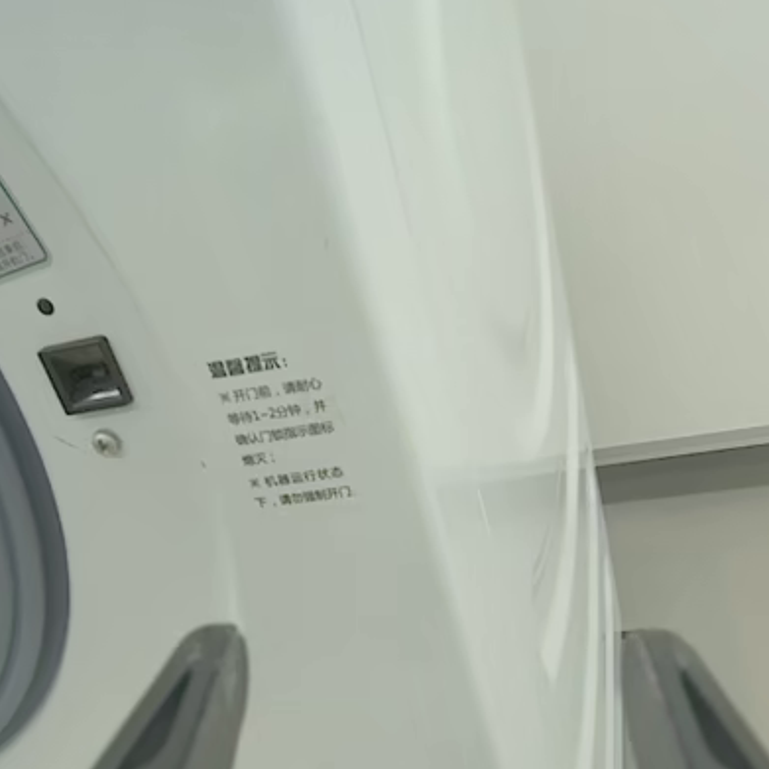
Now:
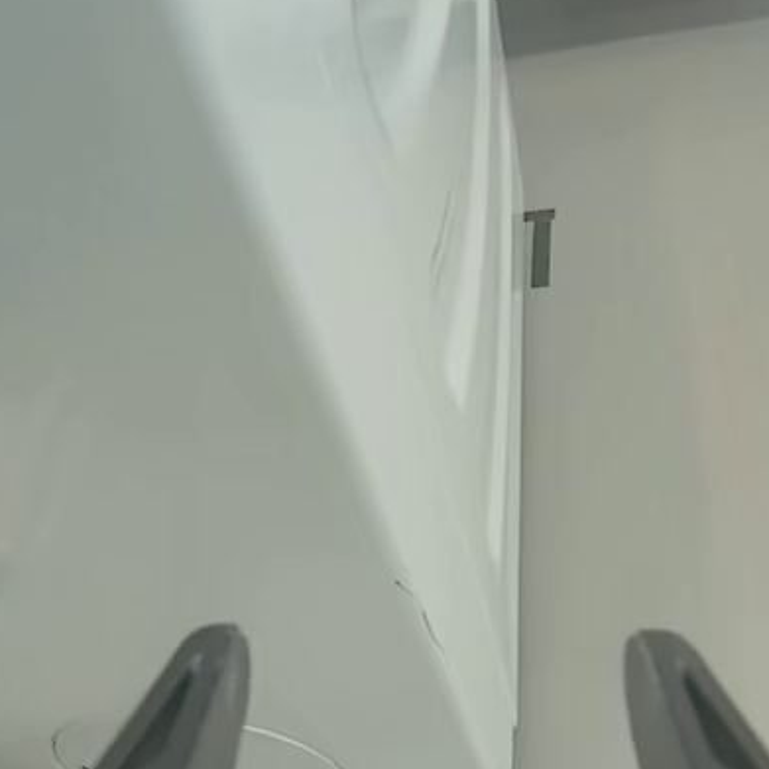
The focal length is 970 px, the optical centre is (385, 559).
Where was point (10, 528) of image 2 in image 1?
out of view
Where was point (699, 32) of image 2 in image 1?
[760, 491]
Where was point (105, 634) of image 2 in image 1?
out of view
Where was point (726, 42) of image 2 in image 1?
out of view
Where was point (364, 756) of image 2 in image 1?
out of view
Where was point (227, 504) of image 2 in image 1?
out of view
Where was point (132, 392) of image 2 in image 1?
out of view
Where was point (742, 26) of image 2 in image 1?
out of view
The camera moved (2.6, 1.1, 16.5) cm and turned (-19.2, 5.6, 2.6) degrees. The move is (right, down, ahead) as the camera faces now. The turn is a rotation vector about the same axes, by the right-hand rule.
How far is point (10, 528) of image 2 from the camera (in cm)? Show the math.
In image 1: out of view, so can't triangulate
Estimated depth: about 22.6 cm
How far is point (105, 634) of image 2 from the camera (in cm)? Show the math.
In image 1: out of view, so can't triangulate
Estimated depth: about 26.6 cm
